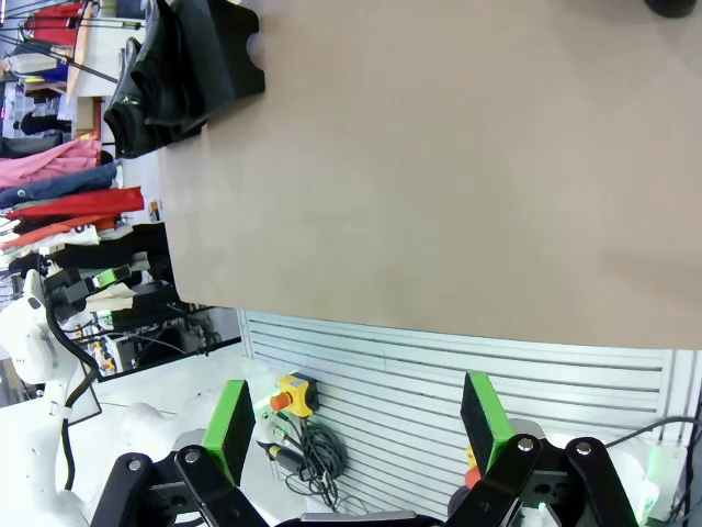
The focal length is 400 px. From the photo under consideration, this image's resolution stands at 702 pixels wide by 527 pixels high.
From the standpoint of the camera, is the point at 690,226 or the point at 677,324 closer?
the point at 690,226

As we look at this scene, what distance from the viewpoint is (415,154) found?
43.6 cm

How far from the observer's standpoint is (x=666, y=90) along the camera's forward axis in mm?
238

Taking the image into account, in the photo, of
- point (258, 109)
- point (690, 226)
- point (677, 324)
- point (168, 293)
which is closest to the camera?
point (690, 226)

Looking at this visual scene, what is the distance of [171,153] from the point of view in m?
0.896

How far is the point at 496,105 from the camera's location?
357mm

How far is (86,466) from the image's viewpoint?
2.655 feet

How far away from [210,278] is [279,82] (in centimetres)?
46.4

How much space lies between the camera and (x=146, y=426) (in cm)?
77.0

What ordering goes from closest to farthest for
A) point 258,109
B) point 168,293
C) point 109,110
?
point 258,109
point 109,110
point 168,293

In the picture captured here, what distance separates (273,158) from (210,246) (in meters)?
0.302

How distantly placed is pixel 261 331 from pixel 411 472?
1.694 feet

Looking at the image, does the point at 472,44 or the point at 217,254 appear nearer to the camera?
the point at 472,44

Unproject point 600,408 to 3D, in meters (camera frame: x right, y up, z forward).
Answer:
(0.343, -0.187, 0.449)

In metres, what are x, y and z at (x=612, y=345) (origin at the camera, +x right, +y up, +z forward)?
(0.252, -0.070, 0.321)

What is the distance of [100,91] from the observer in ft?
10.407

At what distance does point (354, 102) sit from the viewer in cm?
48.0

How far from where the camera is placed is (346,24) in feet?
1.513

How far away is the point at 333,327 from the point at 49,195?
5.523 ft

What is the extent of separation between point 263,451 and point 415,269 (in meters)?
0.975

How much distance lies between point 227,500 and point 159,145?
32.80 inches

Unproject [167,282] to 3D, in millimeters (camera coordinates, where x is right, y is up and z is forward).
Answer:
(-1534, -84, 3086)

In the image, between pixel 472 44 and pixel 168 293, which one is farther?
pixel 168 293
